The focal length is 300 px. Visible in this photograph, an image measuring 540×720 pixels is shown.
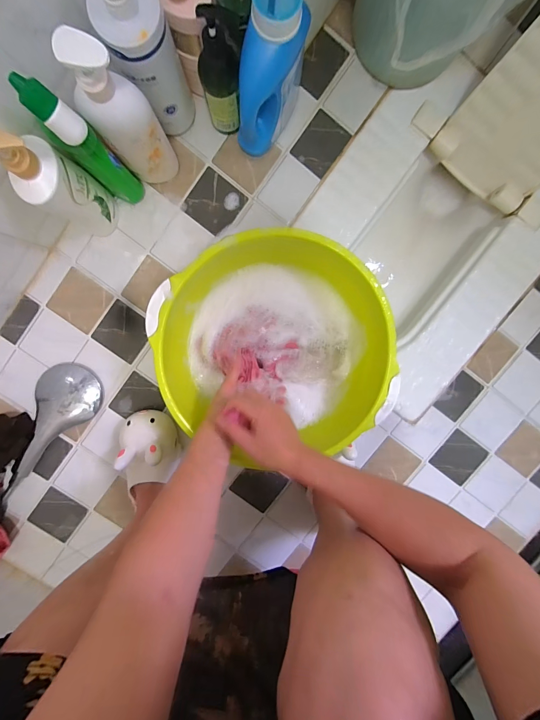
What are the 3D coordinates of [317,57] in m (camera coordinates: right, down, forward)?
(0.084, -0.537, 0.540)

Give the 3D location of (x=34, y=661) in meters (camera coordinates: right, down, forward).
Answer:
(-0.193, 0.247, 0.249)

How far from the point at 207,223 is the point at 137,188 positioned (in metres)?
0.132

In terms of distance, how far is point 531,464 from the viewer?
0.649m

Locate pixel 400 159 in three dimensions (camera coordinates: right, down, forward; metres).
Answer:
(0.248, -0.381, 0.578)

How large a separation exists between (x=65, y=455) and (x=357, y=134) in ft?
2.794

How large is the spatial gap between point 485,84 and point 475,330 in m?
0.415

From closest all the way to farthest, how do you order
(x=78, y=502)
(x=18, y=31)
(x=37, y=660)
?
(x=37, y=660) < (x=18, y=31) < (x=78, y=502)

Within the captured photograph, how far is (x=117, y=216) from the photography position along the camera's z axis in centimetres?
56.6

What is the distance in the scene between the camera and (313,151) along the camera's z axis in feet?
1.858

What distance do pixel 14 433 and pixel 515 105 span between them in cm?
105.7

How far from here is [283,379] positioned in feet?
1.879

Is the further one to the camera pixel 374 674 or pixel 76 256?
pixel 76 256

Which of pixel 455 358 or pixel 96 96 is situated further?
pixel 455 358

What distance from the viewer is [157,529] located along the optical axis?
32.9 cm

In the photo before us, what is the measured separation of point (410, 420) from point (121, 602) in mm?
564

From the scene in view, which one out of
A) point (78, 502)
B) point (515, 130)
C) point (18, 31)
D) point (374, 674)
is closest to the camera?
point (374, 674)

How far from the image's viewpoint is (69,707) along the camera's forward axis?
0.198 meters

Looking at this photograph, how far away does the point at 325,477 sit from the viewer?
36.3cm

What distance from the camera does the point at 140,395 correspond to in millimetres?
624

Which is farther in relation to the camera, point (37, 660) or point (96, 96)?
point (96, 96)

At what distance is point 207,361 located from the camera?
55.1cm

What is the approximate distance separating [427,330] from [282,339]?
30.5 cm
